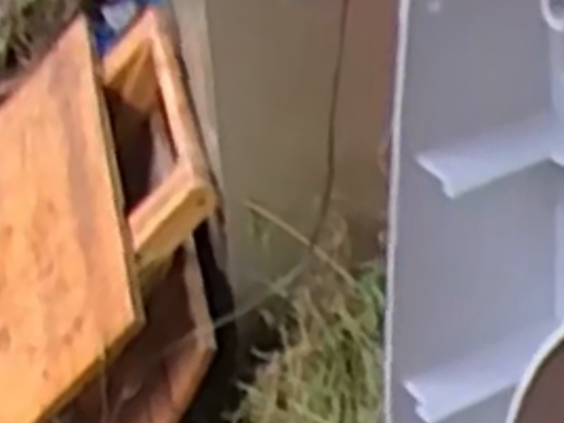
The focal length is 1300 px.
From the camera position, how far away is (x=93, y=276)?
1.465 m

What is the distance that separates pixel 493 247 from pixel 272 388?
0.969 metres

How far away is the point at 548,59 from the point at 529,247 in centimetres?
8.1

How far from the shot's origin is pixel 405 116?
42.6cm

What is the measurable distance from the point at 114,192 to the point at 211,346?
0.810ft

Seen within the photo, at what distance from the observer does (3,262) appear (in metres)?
1.700

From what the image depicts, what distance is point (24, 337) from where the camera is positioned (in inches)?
60.49

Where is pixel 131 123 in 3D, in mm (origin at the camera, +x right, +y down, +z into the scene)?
(-208, -122, 1789)

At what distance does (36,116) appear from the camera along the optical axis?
1833 mm

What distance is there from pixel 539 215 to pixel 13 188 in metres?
1.408

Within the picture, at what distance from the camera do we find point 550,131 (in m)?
0.444

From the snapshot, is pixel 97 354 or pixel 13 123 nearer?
pixel 97 354

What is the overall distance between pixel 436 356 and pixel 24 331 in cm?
111.9

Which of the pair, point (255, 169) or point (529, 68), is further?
point (255, 169)

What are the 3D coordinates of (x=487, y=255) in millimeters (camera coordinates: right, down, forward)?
(75, 16, 484)

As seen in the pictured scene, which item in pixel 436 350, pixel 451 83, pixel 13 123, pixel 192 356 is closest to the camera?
pixel 451 83

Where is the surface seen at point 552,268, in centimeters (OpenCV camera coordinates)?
(10.2, 2.2, 50.0)

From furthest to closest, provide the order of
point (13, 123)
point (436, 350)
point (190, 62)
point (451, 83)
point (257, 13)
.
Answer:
point (13, 123) → point (190, 62) → point (257, 13) → point (436, 350) → point (451, 83)

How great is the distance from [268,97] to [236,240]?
190mm

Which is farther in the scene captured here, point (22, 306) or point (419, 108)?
point (22, 306)

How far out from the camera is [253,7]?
129.1 centimetres

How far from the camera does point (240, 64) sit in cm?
134.2

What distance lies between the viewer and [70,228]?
5.033 ft
